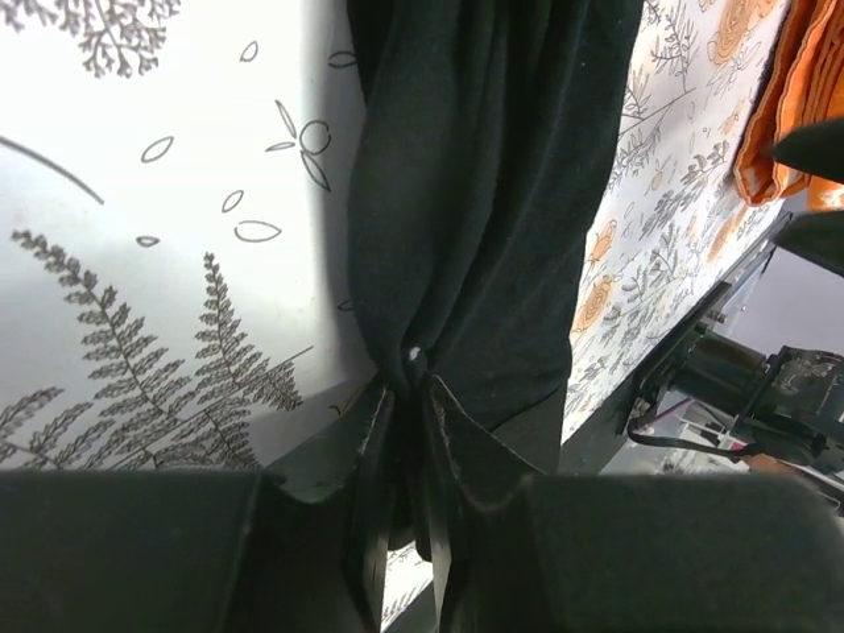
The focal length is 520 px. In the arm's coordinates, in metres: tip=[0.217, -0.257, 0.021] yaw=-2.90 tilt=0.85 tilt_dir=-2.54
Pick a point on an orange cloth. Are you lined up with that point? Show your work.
Orange cloth: pixel (805, 91)
Where the gripper would land if lowered vertically: (392, 374)
Error right in the picture ≈ 0.310 m
Error up in the picture ≈ 0.040 m
Picture right, in the arm's axes = (cos(yaw), sin(yaw)) = (cos(-2.90), sin(-2.90)) = (-0.971, -0.239)
Picture up, in the arm's axes = (-sin(yaw), cos(yaw)) = (0.239, -0.971)
Move = error right × picture right + error up × picture up = 0.310 × (-0.971, -0.239) + 0.040 × (0.239, -0.971) = (-0.291, -0.113) m
Target = tip + move = (0.217, -0.257) + (-0.291, -0.113) = (-0.074, -0.370) m
Distance to move = √((-0.291)² + (-0.113)²) = 0.312 m
Lined up (within 0.02 m)? 0.312 ≥ 0.02, so no
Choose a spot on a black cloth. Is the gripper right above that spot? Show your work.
Black cloth: pixel (493, 95)
Where the gripper would land if lowered vertically: (392, 374)
Error right in the picture ≈ 0.017 m
Error up in the picture ≈ 0.077 m
Picture right, in the arm's axes = (cos(yaw), sin(yaw)) = (cos(-2.90), sin(-2.90)) = (-0.971, -0.239)
Picture up, in the arm's axes = (-sin(yaw), cos(yaw)) = (0.239, -0.971)
Move = error right × picture right + error up × picture up = 0.017 × (-0.971, -0.239) + 0.077 × (0.239, -0.971) = (0.002, -0.079) m
Target = tip + move = (0.217, -0.257) + (0.002, -0.079) = (0.219, -0.336) m
Distance to move = √(0.002² + (-0.079)²) = 0.079 m
Lined up (within 0.02 m)? 0.079 ≥ 0.02, so no
